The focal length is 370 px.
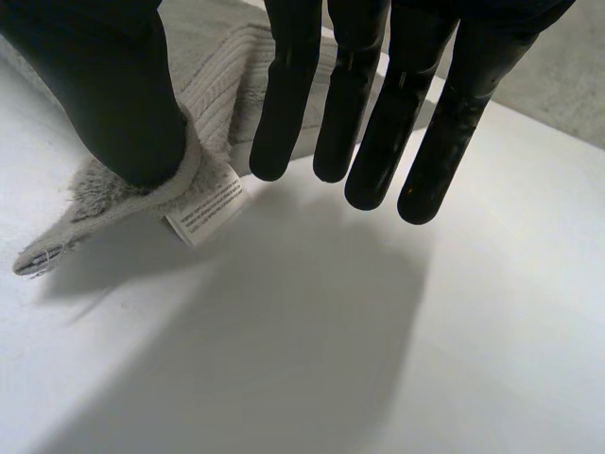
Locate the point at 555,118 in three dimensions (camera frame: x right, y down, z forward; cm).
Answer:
(38.1, -15.7, 54.9)

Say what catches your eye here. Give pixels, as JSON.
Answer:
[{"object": "white label", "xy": [209, 209]}]

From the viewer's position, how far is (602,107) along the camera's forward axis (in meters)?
0.519

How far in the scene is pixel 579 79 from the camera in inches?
20.30

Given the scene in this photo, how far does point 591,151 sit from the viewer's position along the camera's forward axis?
51.0 centimetres

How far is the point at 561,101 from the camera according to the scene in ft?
1.755

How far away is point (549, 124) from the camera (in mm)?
554

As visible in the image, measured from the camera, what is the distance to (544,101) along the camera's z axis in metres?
0.544

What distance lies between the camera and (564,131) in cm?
55.1

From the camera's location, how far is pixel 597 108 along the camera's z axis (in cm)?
52.3

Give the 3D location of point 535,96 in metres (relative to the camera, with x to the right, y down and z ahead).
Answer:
(0.350, -0.188, 0.546)
